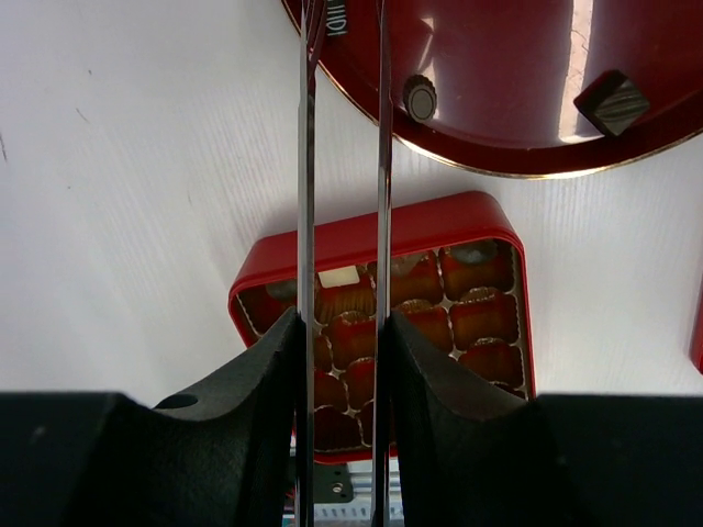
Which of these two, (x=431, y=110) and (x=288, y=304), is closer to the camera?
(x=431, y=110)

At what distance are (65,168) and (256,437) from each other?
303 millimetres

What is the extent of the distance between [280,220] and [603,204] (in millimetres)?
217

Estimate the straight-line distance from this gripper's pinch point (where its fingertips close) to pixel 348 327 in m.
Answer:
0.190

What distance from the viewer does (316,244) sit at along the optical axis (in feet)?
0.911

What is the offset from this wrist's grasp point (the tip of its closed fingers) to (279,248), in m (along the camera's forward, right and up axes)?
(0.137, -0.045, 0.030)

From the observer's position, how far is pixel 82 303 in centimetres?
35.4

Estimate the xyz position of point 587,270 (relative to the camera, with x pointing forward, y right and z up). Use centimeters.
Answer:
(30.8, 16.9, -0.3)

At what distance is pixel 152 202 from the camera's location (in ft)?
0.989

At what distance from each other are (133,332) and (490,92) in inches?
13.10

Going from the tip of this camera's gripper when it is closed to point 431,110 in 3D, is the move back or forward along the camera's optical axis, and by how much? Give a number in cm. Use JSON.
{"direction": "forward", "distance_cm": 9.0}

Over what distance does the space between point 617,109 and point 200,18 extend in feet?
0.776

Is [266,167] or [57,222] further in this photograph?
[57,222]

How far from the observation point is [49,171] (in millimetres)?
294

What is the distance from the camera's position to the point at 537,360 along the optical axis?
35.6cm

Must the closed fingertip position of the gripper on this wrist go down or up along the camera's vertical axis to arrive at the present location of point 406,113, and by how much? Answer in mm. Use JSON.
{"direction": "up", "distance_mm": 107}

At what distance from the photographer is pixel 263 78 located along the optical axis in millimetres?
254

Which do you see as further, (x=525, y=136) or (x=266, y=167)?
(x=266, y=167)

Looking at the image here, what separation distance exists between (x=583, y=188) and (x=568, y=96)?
6.2 cm

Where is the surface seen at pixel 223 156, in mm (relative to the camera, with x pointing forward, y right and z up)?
(281, -84, 72)

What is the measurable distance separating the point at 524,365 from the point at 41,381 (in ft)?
1.423

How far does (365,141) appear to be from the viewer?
0.270m

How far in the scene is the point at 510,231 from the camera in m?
0.240

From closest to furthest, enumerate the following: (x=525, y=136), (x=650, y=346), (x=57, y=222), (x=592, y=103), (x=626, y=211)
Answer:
1. (x=592, y=103)
2. (x=525, y=136)
3. (x=626, y=211)
4. (x=57, y=222)
5. (x=650, y=346)

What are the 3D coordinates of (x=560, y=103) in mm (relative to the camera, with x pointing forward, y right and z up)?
(247, 120, 94)

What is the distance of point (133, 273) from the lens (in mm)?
335

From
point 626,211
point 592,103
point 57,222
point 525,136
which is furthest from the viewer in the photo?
point 57,222
